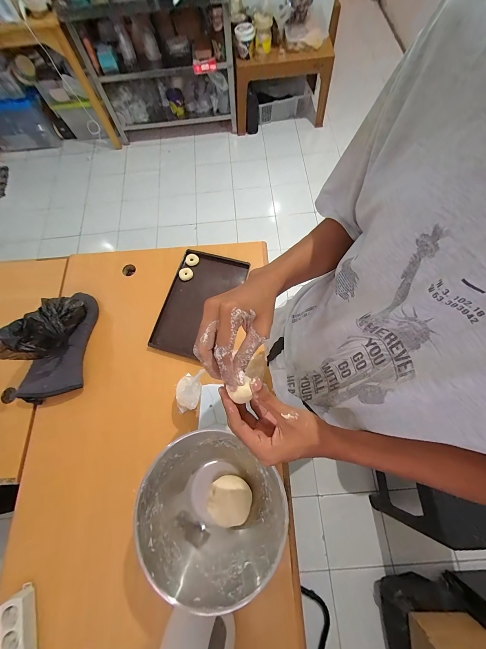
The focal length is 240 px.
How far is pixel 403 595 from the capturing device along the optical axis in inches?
38.62

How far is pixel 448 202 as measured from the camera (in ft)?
0.576

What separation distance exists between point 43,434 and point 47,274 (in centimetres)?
53.6

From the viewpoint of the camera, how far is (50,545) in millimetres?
632

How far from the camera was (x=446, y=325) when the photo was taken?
19.5cm

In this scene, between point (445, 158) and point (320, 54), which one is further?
point (320, 54)

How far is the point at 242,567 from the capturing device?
0.435 m

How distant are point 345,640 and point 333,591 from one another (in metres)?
0.163

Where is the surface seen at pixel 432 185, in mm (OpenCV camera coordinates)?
(145, -106, 185)

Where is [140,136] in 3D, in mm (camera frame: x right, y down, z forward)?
(-802, -1471, 1903)

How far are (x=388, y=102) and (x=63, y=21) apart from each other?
80.67 inches

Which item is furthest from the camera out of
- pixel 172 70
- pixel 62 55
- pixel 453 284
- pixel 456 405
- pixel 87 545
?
pixel 172 70

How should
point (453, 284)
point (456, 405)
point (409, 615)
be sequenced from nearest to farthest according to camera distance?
point (453, 284), point (456, 405), point (409, 615)

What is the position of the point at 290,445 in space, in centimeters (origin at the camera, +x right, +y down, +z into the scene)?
(5.5, 13.9, 27.8)

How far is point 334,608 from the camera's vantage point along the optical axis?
3.480ft

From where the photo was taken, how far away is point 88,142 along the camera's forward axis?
188.8 cm

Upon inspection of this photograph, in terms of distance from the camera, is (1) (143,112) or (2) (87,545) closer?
(2) (87,545)

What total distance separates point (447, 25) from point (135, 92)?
2305mm

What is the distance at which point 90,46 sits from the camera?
138.2 cm

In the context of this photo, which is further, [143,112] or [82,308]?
[143,112]

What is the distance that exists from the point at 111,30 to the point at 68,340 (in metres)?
1.975

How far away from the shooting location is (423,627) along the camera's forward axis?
0.882 metres

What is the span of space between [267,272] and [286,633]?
0.779 metres
